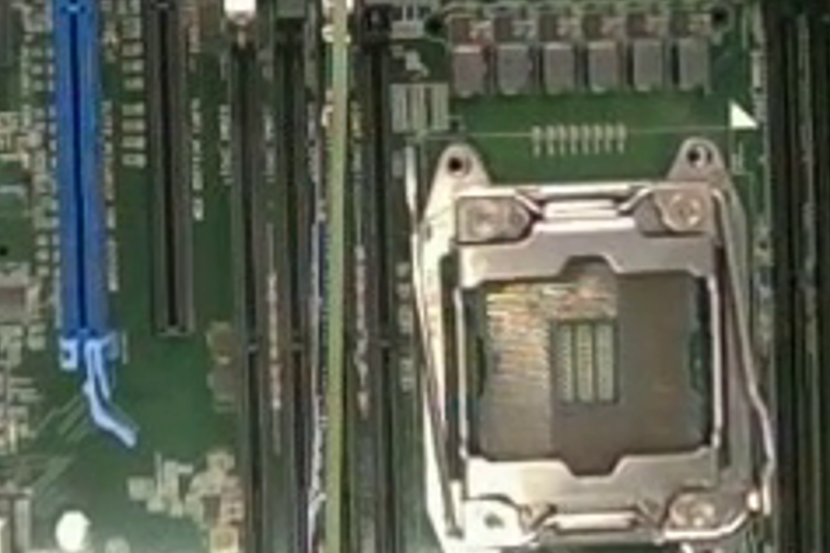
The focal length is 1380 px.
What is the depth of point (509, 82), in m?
0.318
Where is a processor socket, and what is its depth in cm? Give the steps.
Position in the image: (586, 306)
Edges: (589, 185), (594, 542)
Size in pixels = sqrt((594 - 589)^2 + (542 - 185)^2) = 357 px
Real size: about 8.3 cm
Depth = focal length * real size / size in pixels = 1380 * 8.3 / 357 = 32.1 cm
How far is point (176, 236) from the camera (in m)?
0.321
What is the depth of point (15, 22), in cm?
32.2
